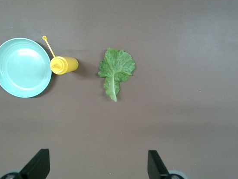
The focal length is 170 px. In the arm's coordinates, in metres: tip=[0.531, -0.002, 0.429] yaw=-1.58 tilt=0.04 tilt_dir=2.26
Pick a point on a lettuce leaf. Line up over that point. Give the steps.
Lettuce leaf: pixel (115, 70)
Spot straight below the gripper: (111, 92)
Gap right in the picture ≈ 0.015 m
Gap up in the picture ≈ 0.073 m
Picture right, in the arm's axes = (cos(yaw), sin(yaw)) = (cos(-1.58), sin(-1.58)) = (-0.009, -1.000)
Picture up, in the arm's axes = (-sin(yaw), cos(yaw)) = (1.000, -0.009)
Move = gap right × picture right + gap up × picture up = 0.015 × (-0.009, -1.000) + 0.073 × (1.000, -0.009) = (0.073, -0.016) m
Target = tip + move = (0.531, -0.002) + (0.073, -0.016) = (0.604, -0.018) m
Length of the move = √(0.073² + (-0.016)²) = 0.075 m
Already lined up (within 0.02 m)? 0.075 ≥ 0.02, so no
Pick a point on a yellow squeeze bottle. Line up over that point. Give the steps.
Yellow squeeze bottle: pixel (65, 65)
Spot straight below the gripper: (111, 92)
Gap right in the picture ≈ -0.116 m
Gap up in the picture ≈ 0.091 m
Picture right, in the arm's axes = (cos(yaw), sin(yaw)) = (cos(-1.58), sin(-1.58)) = (-0.009, -1.000)
Picture up, in the arm's axes = (-sin(yaw), cos(yaw)) = (1.000, -0.009)
Move = gap right × picture right + gap up × picture up = -0.116 × (-0.009, -1.000) + 0.091 × (1.000, -0.009) = (0.092, 0.115) m
Target = tip + move = (0.531, -0.002) + (0.092, 0.115) = (0.623, 0.113) m
Length of the move = √(0.092² + 0.115²) = 0.147 m
Already lined up (within 0.02 m)? 0.147 ≥ 0.02, so no
